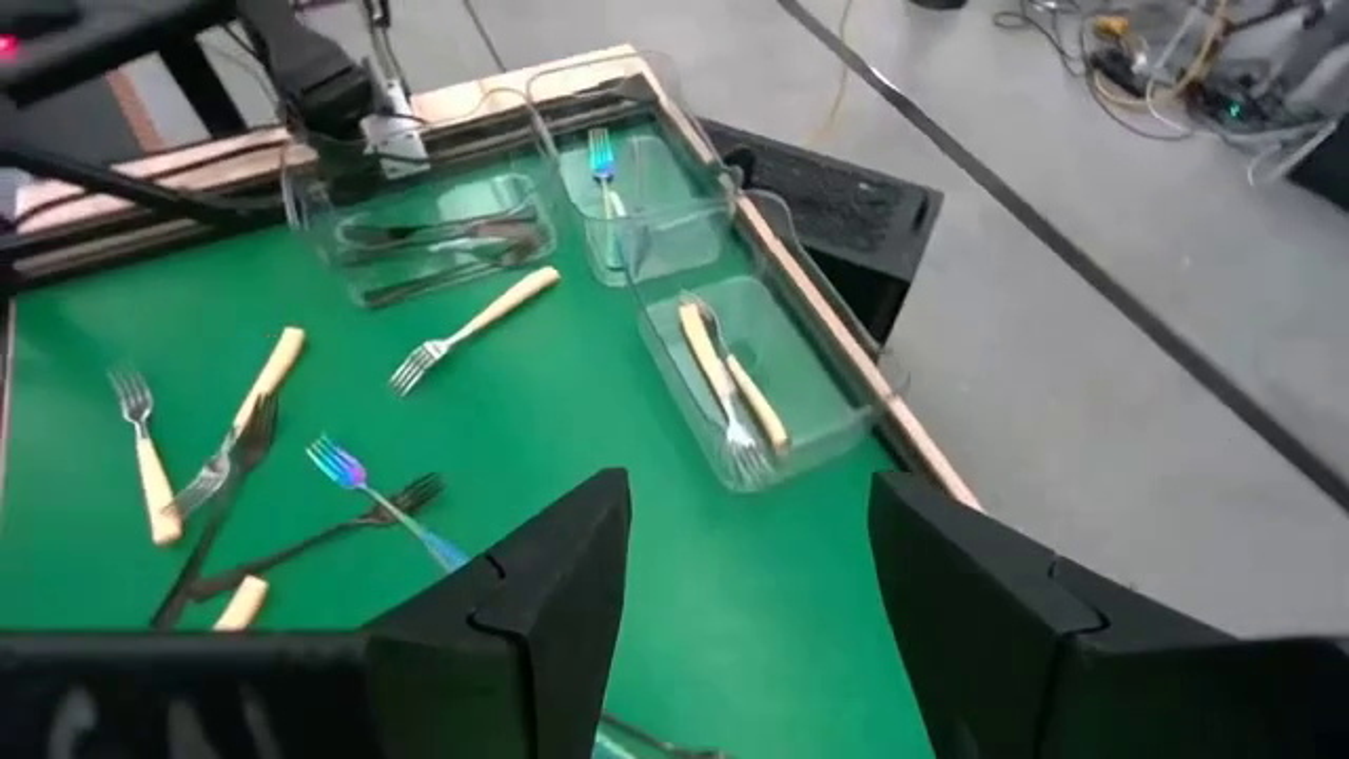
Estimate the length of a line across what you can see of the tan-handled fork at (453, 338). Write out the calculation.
True size ~ 20.1 cm
Opposite edges: (390, 385), (551, 266)
Apparent size = sqrt((551 - 390)**2 + (385 - 266)**2) = 200 px
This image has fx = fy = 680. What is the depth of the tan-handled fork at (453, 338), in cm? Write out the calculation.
Depth = focal length * true size / apparent size = 680 * 20.1 / 200 = 68.3 cm
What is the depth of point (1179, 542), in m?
1.446
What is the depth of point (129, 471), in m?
0.593
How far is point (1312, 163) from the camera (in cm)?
206.4
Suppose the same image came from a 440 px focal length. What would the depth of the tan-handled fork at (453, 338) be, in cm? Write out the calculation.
Depth = focal length * true size / apparent size = 440 * 20.1 / 200 = 44.2 cm
